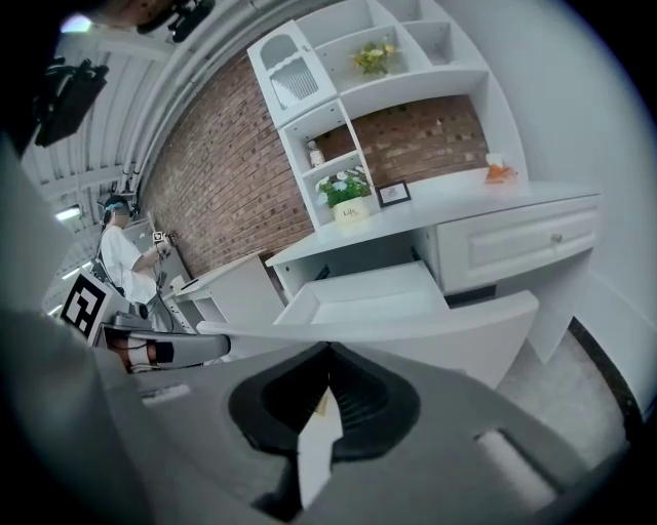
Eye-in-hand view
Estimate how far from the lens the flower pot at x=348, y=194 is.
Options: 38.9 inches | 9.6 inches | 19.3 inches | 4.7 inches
19.3 inches
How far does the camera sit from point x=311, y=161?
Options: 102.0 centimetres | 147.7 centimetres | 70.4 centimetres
70.4 centimetres
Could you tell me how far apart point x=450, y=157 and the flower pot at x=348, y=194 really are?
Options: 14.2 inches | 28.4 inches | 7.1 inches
28.4 inches
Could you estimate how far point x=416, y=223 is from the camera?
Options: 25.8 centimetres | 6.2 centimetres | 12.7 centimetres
25.8 centimetres
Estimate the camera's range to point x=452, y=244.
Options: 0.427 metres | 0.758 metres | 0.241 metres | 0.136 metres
0.241 metres
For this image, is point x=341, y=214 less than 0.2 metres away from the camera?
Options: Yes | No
No
